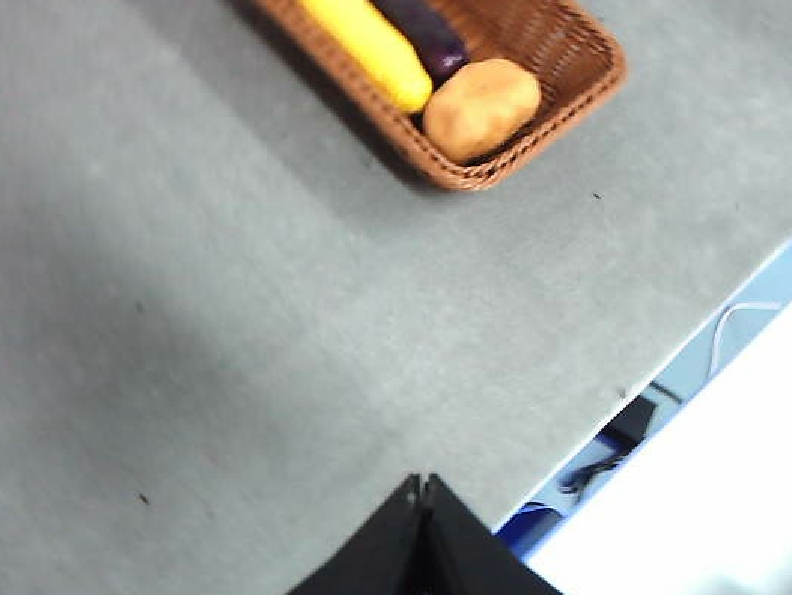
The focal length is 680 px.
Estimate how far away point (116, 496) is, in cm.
39.2
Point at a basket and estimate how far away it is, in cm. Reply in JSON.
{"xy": [550, 35], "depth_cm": 52.5}
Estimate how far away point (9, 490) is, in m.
0.381
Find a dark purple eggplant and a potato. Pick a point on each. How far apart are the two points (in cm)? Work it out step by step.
Dark purple eggplant: pixel (443, 53), depth ≈ 48.4 cm
Potato: pixel (490, 98), depth ≈ 47.1 cm
Difference across the image ≈ 4.8 cm
Depth difference = 48.4 − 47.1 = 1.3 cm
Distance = √(difference across the image² + depth difference²) = √(4.8² + 1.3²) = 5.0 cm
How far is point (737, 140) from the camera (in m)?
0.592
